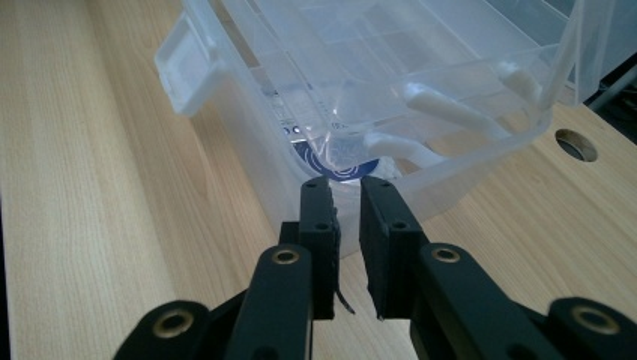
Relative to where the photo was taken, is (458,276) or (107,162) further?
(107,162)

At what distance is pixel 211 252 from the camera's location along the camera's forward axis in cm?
22.3

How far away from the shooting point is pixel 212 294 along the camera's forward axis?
207 millimetres

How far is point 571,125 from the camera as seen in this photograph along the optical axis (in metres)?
0.39

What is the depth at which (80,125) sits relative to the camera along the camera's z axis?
26.3cm

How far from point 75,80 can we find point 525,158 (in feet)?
1.44

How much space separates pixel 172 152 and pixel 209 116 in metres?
0.05

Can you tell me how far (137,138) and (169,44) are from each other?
80mm

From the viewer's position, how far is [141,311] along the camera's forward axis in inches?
7.69

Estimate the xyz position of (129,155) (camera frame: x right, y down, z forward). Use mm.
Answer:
(-148, -19, 255)

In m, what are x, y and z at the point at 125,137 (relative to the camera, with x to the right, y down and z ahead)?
(-0.156, -0.035, 0.264)

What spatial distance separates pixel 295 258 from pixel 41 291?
206 millimetres

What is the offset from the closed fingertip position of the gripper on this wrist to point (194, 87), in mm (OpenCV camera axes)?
(-90, -67, 102)

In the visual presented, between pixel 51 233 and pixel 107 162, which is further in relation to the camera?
pixel 107 162

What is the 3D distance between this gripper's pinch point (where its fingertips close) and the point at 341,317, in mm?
132

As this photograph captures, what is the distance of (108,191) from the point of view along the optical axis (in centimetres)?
23.5

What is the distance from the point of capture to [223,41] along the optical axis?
197 mm

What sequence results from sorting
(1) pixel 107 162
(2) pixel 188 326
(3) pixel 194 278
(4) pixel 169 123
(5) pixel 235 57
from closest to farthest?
(2) pixel 188 326, (5) pixel 235 57, (3) pixel 194 278, (1) pixel 107 162, (4) pixel 169 123

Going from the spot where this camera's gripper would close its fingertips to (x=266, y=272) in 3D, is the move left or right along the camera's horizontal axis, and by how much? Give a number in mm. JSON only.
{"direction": "left", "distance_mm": 19}

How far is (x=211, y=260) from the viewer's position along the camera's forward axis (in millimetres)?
220

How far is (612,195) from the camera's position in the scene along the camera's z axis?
1.081 feet

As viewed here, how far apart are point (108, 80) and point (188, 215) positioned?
16.3 centimetres

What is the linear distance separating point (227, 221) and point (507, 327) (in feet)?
0.69

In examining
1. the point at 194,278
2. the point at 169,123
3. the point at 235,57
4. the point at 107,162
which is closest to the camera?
the point at 235,57

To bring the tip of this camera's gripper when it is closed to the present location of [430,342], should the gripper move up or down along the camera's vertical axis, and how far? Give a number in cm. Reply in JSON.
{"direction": "down", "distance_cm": 2.7}

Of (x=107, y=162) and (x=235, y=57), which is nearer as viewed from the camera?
(x=235, y=57)

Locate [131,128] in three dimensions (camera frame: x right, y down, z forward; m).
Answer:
(-0.155, -0.043, 0.270)
